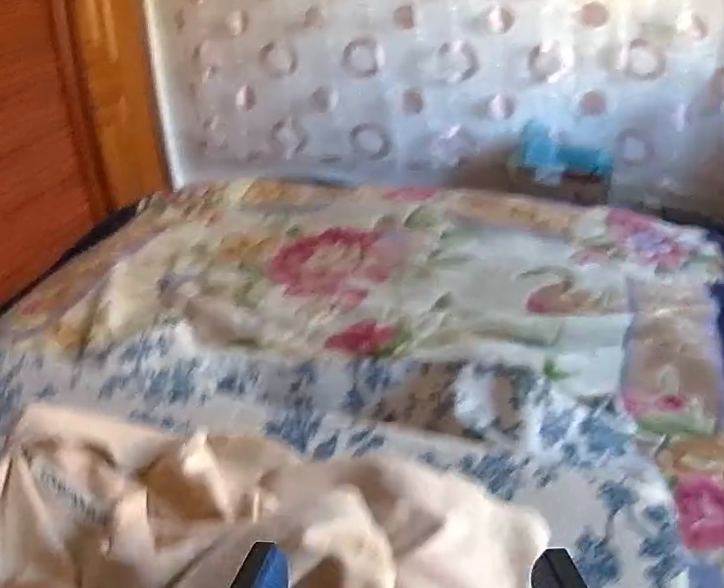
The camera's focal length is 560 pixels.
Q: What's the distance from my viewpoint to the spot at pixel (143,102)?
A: I'd say 210.2cm.
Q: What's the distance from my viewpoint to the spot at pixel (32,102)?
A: I'd say 105.7cm.
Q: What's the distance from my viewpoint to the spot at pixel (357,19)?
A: I'd say 179.4cm.
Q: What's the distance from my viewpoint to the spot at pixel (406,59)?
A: I'd say 181.6cm.
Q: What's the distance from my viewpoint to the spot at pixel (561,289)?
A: I'd say 92.4cm.
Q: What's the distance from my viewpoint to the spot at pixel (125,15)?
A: I'd say 189.4cm.
